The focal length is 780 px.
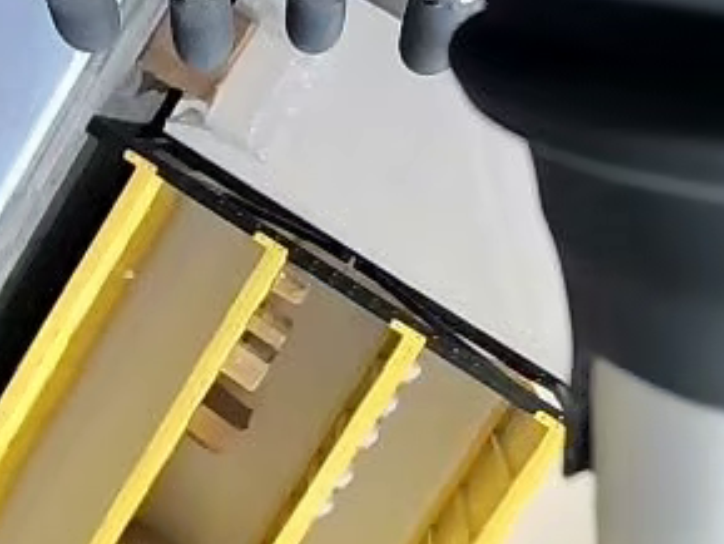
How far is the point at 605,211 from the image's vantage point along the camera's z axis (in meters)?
0.08

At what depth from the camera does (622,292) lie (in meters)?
0.08

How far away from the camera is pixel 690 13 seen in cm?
6.4

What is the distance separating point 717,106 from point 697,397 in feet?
0.10

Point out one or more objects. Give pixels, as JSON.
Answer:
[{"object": "yellow rack", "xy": [181, 492]}]

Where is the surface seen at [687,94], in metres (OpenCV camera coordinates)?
(0.025, -0.014, 0.065)

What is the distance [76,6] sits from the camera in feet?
0.53

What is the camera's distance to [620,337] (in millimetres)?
84

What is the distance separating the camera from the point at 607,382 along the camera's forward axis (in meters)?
0.09

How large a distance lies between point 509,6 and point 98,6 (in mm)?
120

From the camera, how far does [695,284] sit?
7.4 centimetres

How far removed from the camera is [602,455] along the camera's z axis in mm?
98

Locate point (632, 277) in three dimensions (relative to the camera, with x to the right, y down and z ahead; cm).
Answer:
(2.5, 0.0, 7.8)
